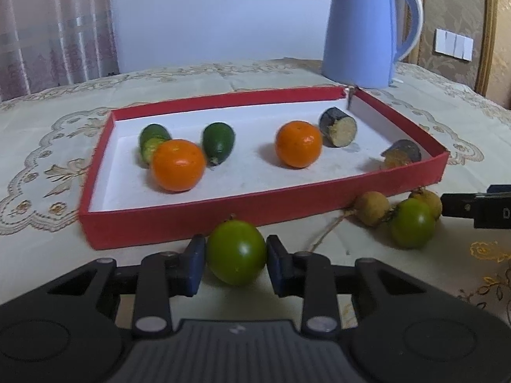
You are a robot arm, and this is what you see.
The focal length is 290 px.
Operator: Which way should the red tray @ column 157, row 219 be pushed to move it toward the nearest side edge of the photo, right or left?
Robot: Left
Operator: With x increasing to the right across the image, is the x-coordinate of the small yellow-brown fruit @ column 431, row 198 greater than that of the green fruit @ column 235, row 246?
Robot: Yes
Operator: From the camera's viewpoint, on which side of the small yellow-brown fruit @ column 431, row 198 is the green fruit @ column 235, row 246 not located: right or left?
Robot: Right
